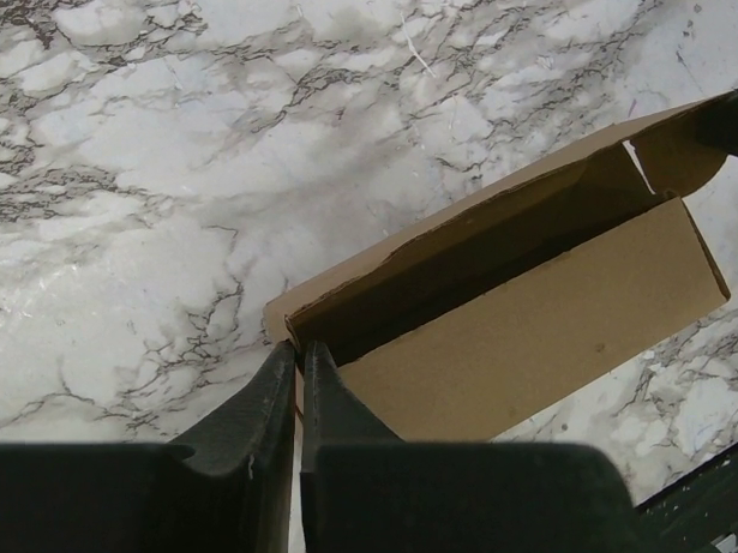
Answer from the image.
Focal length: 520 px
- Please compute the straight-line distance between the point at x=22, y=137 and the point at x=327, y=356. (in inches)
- Around 7.8 inches, point to point.
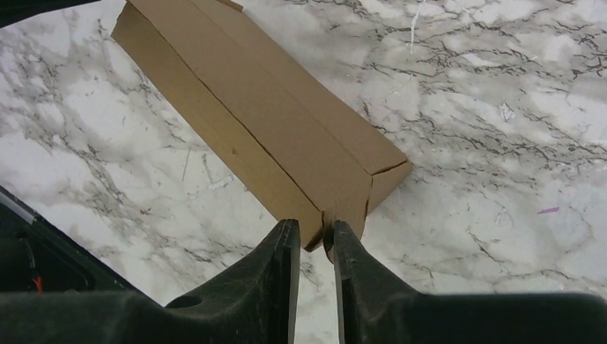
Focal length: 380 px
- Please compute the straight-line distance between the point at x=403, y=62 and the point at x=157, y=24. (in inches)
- Around 6.1 inches, point to point.
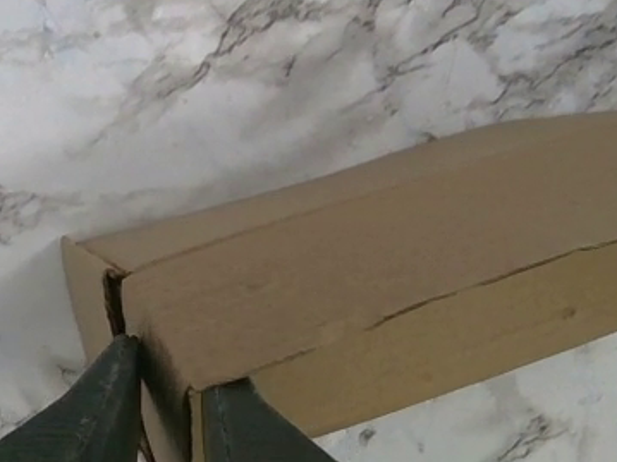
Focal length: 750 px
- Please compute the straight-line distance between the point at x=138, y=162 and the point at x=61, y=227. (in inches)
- Around 1.3 inches, point to point.
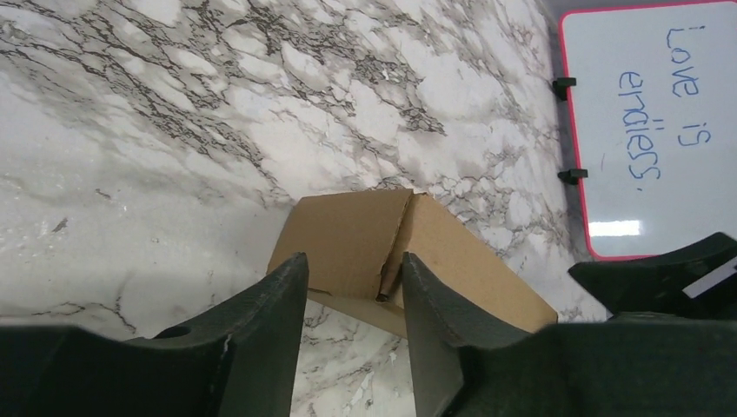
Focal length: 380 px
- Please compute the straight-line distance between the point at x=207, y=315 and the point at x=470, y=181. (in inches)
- Around 13.4 inches, point to point.
